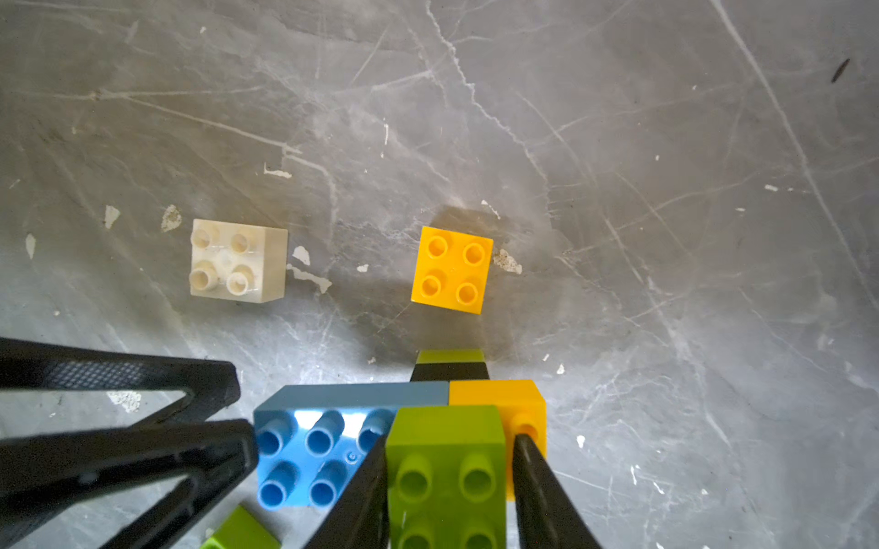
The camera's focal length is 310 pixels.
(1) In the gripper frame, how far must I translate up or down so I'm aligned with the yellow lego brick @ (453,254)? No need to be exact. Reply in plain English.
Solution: That's 36 mm up, gripper frame.
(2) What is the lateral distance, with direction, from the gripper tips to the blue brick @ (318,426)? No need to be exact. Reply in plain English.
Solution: 43 mm left to line up with the blue brick @ (318,426).
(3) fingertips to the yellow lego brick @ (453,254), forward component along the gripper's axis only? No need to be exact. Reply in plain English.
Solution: About 60 mm, forward only.
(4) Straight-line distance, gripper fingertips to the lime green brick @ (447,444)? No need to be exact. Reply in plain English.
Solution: Around 21 mm, I'd say.
